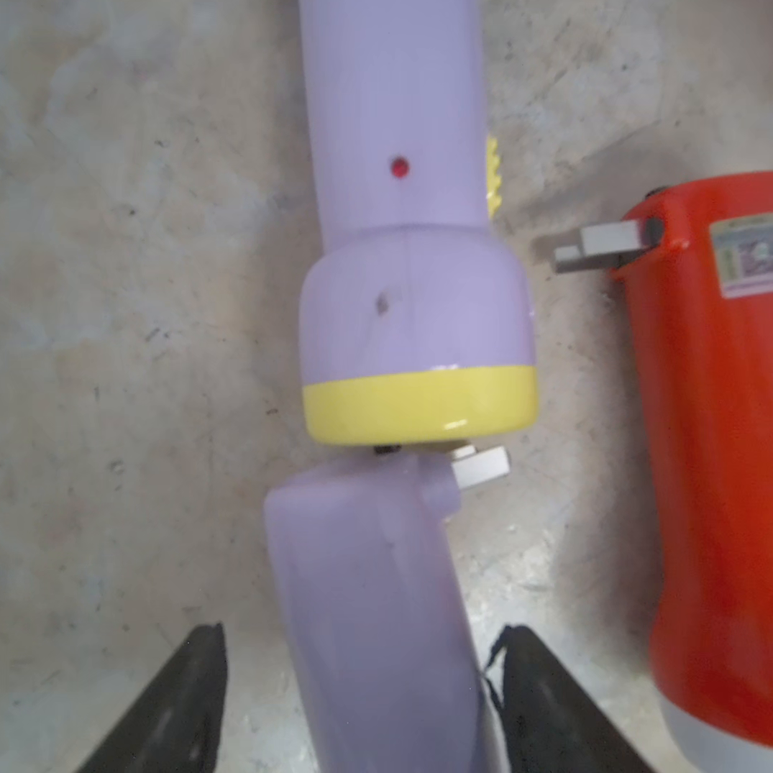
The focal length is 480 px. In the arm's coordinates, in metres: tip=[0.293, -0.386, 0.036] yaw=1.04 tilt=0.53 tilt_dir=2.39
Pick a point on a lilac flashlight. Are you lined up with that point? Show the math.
Lilac flashlight: at (351, 544)
Going straight down, the gripper lands at: (349, 640)
Offset right in the image ≈ -0.001 m
Offset up in the image ≈ 0.021 m
Image right, in the arm's axes = (cos(yaw), sin(yaw)) = (cos(1.04), sin(1.04)) = (0.506, 0.862)
Image up, in the arm's axes = (-sin(yaw), cos(yaw)) = (-0.862, 0.506)
Move = offset right × image right + offset up × image up = -0.001 × (0.506, 0.862) + 0.021 × (-0.862, 0.506) = (-0.019, 0.010) m
Target = tip + move = (0.293, -0.386) + (-0.019, 0.010) = (0.274, -0.376) m
Length of the move = √((-0.019)² + 0.010²) = 0.021 m
Lined up (within 0.02 m)? 0.021 ≥ 0.02, so no
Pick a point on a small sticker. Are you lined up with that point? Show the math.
Small sticker: at (756, 254)
Going straight down, the gripper lands at: (349, 640)
Offset right in the image ≈ 0.079 m
Offset up in the image ≈ 0.072 m
Image right, in the arm's axes = (cos(yaw), sin(yaw)) = (cos(1.04), sin(1.04)) = (0.506, 0.862)
Image up, in the arm's axes = (-sin(yaw), cos(yaw)) = (-0.862, 0.506)
Move = offset right × image right + offset up × image up = 0.079 × (0.506, 0.862) + 0.072 × (-0.862, 0.506) = (-0.022, 0.105) m
Target = tip + move = (0.293, -0.386) + (-0.022, 0.105) = (0.271, -0.281) m
Length of the move = √((-0.022)² + 0.105²) = 0.107 m
Lined up (within 0.02 m)? 0.107 ≥ 0.02, so no
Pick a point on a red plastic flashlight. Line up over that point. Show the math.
Red plastic flashlight: at (748, 469)
Going straight down, the gripper lands at: (349, 640)
Offset right in the image ≈ 0.076 m
Offset up in the image ≈ 0.032 m
Image right, in the arm's axes = (cos(yaw), sin(yaw)) = (cos(1.04), sin(1.04)) = (0.506, 0.862)
Image up, in the arm's axes = (-sin(yaw), cos(yaw)) = (-0.862, 0.506)
Move = offset right × image right + offset up × image up = 0.076 × (0.506, 0.862) + 0.032 × (-0.862, 0.506) = (0.011, 0.082) m
Target = tip + move = (0.293, -0.386) + (0.011, 0.082) = (0.304, -0.304) m
Length of the move = √(0.011² + 0.082²) = 0.083 m
Lined up before moving (within 0.02 m)? 0.083 ≥ 0.02, so no
